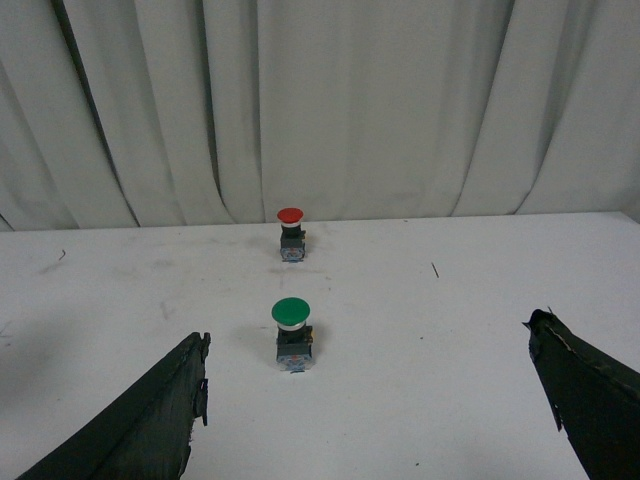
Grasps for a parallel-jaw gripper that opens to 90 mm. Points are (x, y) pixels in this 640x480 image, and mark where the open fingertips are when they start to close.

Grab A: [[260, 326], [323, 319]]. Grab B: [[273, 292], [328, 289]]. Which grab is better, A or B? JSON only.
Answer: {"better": "A", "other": "misses"}

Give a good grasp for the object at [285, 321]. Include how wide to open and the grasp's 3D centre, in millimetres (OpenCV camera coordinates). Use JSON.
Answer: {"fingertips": [[264, 334], [321, 328]], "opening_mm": 60, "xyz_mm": [-29, 91, 419]}

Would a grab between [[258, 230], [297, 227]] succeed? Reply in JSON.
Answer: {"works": false, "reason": "finger_hits_object"}

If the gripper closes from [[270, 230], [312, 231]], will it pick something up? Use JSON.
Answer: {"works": true}

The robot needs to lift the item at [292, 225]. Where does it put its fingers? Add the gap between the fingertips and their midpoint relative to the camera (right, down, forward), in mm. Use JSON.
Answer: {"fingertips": [[272, 233], [310, 230]], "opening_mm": 58, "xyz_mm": [-44, -20, 601]}

